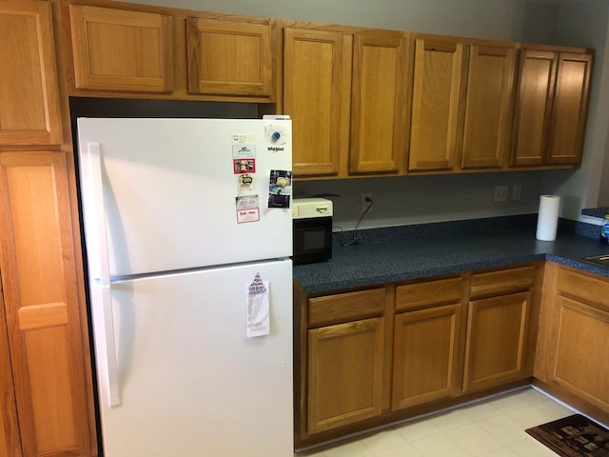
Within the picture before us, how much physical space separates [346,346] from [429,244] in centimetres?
94

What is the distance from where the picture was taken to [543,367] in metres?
2.82

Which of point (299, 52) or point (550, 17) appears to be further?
point (550, 17)

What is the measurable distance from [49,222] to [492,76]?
2394 mm

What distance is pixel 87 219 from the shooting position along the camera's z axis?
1771 mm

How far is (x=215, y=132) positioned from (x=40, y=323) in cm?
106

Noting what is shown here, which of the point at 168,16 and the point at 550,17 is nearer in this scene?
the point at 168,16

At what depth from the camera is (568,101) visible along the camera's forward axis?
2984 millimetres

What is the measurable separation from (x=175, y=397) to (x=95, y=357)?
1.33ft

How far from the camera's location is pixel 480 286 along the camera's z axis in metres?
2.58

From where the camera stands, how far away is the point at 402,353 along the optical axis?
2.46 metres

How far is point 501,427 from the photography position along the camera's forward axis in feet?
8.51

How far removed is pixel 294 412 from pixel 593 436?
158 cm

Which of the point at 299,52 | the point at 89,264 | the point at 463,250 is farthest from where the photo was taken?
the point at 463,250

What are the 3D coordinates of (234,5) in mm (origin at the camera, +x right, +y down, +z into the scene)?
(-353, -1125, 2432)

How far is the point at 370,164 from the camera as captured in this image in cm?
253

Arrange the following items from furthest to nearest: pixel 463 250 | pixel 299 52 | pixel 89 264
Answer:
1. pixel 463 250
2. pixel 299 52
3. pixel 89 264

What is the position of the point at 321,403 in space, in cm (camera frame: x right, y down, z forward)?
(8, 84, 232)

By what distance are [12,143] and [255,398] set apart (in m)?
1.39

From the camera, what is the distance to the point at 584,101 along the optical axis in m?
3.03

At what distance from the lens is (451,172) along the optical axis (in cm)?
276

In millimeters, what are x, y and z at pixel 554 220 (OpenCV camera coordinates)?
(1528, -49, 2949)

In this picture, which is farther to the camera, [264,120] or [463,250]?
[463,250]
